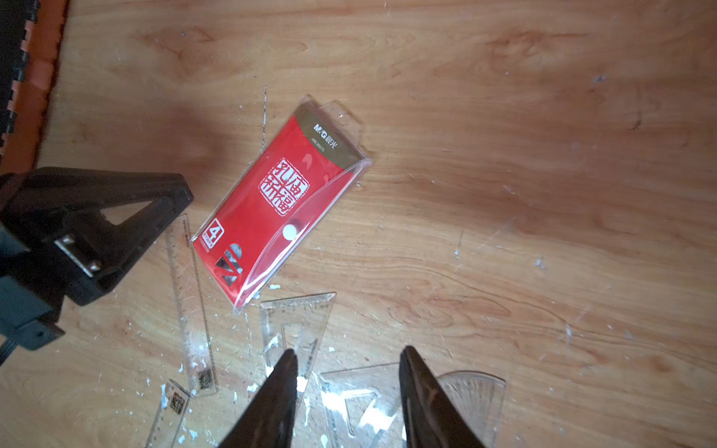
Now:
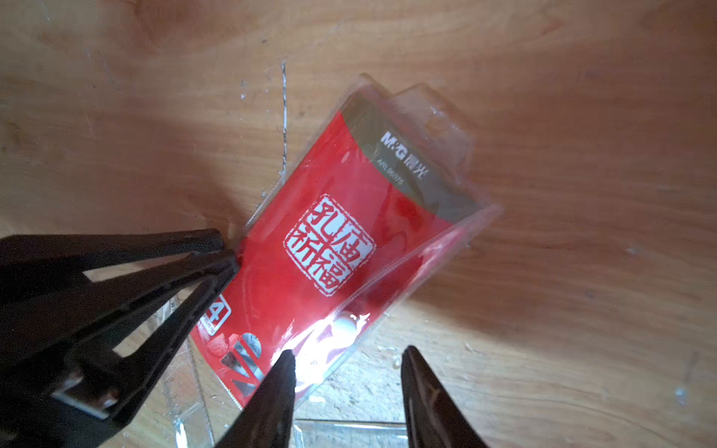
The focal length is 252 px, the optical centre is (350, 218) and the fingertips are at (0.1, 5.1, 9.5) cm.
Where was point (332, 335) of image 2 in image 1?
[284, 239]
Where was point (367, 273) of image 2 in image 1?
[304, 201]
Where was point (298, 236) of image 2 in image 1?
[267, 182]
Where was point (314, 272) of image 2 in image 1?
[275, 202]
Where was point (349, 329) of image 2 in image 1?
[293, 234]
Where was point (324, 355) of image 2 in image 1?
[279, 252]
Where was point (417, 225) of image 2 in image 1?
[330, 172]
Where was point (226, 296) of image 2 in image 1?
[221, 222]
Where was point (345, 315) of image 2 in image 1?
[291, 226]
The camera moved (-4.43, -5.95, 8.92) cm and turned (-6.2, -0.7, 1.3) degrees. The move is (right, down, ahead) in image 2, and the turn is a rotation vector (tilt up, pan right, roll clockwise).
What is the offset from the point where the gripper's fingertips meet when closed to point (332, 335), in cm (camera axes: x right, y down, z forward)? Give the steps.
Same point in image 1: (284, 239)
Lens distortion: small
With the camera's turn undone = (284, 239) rotated by (6.2, 0.7, -1.3) degrees = (288, 213)
Disparity in y = 213 - 335 = -122 px
Pixels from centre = 213 - 218 = -5 px
Depth = (focal length * move down - pixels from centre * move ahead) / disparity = (252 * (-5.95) - (-5) * 8.92) / (-122) = (-1499.4 - (-44.6)) / (-122) = -1454.8 / (-122) = 11.9 cm
Right of the camera: about -0.9 cm
Down from the camera: about 5.2 cm
From the fingertips = (right, down, depth) - fingertips = (-0.9, 5.2, 11.9) - (0.1, 5.1, 9.5) = (-1.0, 0.1, 2.4) cm
Between the fingers? no
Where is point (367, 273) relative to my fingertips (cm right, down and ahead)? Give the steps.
Same point in image 1: (304, 201)
Lens distortion: small
With the camera's turn undone = (304, 201) rotated by (6.2, 0.7, -1.3) degrees = (306, 174)
Disparity in y = 174 - 273 = -99 px
Pixels from centre = 174 - 218 = -44 px
Depth = (focal length * move down - pixels from centre * move ahead) / disparity = (252 * (-5.95) - (-44) * 8.92) / (-99) = (-1499.4 - (-392.48)) / (-99) = -1106.92 / (-99) = 11.2 cm
Right of the camera: about 0.8 cm
Down from the camera: about 2.3 cm
From the fingertips = (right, down, depth) - fingertips = (0.8, 2.3, 11.2) - (0.1, 5.1, 9.5) = (0.7, -2.8, 1.7) cm
Between the fingers? no
